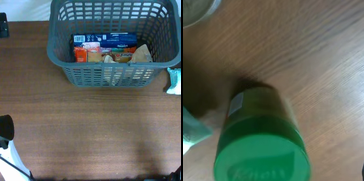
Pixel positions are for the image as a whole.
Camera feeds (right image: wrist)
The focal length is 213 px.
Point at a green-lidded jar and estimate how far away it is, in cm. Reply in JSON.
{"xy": [261, 153], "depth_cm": 13.6}
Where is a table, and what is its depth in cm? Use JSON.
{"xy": [362, 65], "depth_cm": 20.2}
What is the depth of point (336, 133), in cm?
22.9
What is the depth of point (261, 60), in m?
0.20
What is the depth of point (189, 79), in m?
0.21
